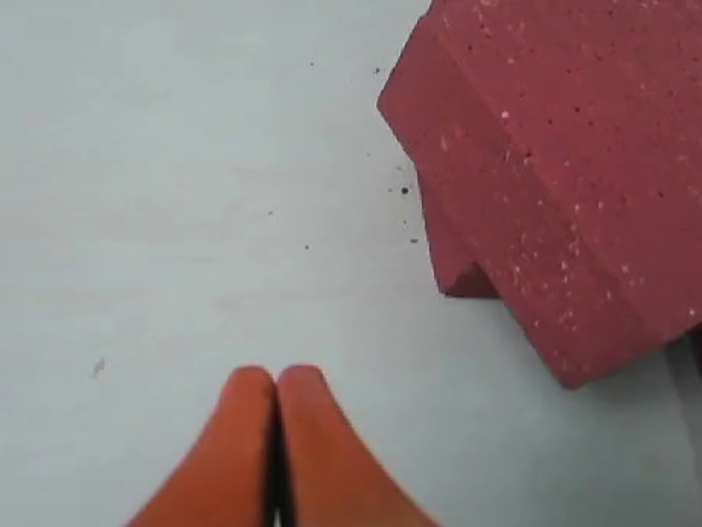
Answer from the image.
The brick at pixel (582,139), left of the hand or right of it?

Right

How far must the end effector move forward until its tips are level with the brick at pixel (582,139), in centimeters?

About 11.1 centimeters

